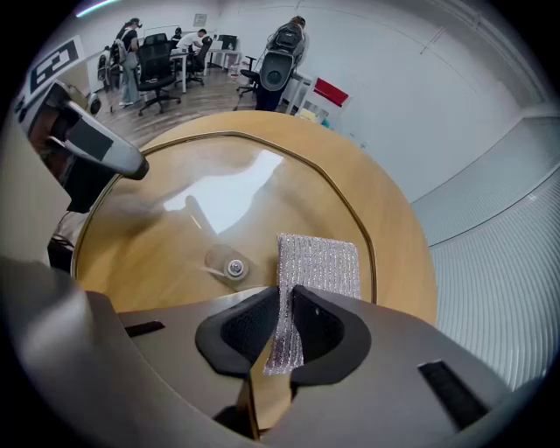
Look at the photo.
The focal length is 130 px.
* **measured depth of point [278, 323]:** 10.0 cm.
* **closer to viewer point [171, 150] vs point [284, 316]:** Point [284, 316].
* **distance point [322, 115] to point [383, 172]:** 104.5 cm.
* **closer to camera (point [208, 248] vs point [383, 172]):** Point [208, 248].
